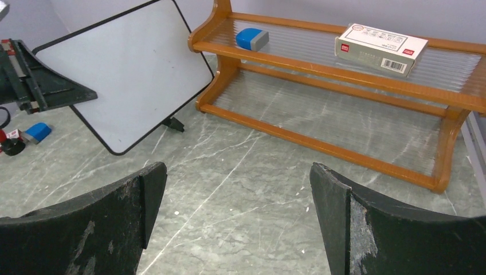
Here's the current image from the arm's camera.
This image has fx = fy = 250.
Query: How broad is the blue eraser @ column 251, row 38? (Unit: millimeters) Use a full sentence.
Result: The blue eraser @ column 251, row 38 has a width of 60 millimeters.
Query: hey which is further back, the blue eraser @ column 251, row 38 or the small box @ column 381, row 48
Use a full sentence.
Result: Of the blue eraser @ column 251, row 38 and the small box @ column 381, row 48, the one with the larger depth is the blue eraser.
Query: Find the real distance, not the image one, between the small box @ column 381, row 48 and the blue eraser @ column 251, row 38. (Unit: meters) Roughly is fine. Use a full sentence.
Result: The distance from the small box @ column 381, row 48 to the blue eraser @ column 251, row 38 is 0.21 meters.
